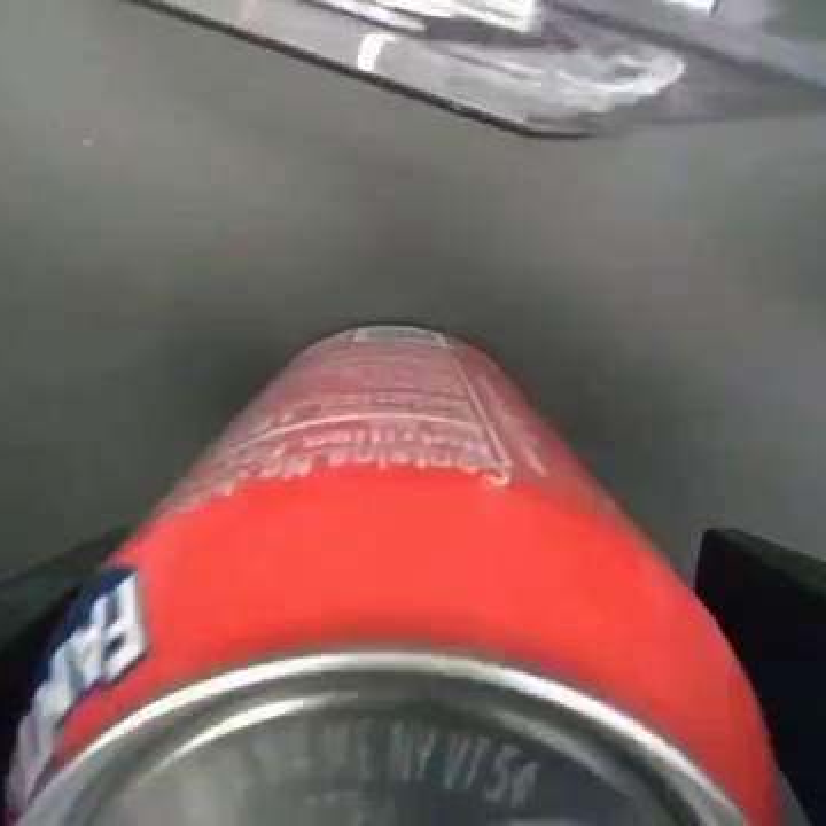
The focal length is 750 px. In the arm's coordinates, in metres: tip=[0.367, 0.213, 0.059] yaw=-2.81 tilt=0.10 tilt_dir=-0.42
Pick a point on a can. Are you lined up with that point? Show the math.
Can: at (393, 528)
Spot straight below the gripper: (429, 425)
Offset right in the image ≈ -0.004 m
Offset up in the image ≈ 0.025 m (measured in the arm's xy plane; from this camera angle, the point appears below the landing spot)
Image right, in the arm's axes = (cos(yaw), sin(yaw)) = (cos(-2.81), sin(-2.81)) = (-0.946, -0.326)
Image up, in the arm's axes = (-sin(yaw), cos(yaw)) = (0.326, -0.946)
Move = offset right × image right + offset up × image up = -0.004 × (-0.946, -0.326) + 0.025 × (0.326, -0.946) = (0.012, -0.022) m
New position = tip + move = (0.367, 0.213) + (0.012, -0.022) = (0.379, 0.191) m
Length of the move = √(0.012² + (-0.022)²) = 0.025 m
Lined up (within 0.02 m)? 0.025 ≥ 0.02, so no
